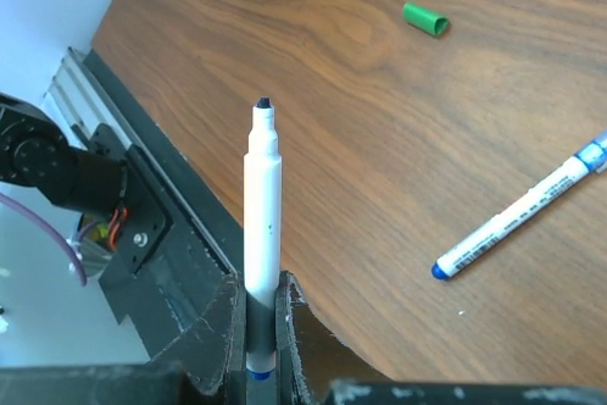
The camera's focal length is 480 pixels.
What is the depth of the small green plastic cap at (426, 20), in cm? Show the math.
Physical size ≈ 3.1 cm
Edge pixels: (403, 11), (445, 28)
Size in pixels = sqrt((445 - 403)^2 + (28 - 11)^2) = 45 px
Distance from the camera = focal length * physical size / size in pixels = 480 * 3.1 / 45 = 33.1 cm
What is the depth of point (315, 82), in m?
0.370
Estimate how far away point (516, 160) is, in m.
0.263
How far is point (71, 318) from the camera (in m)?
0.526
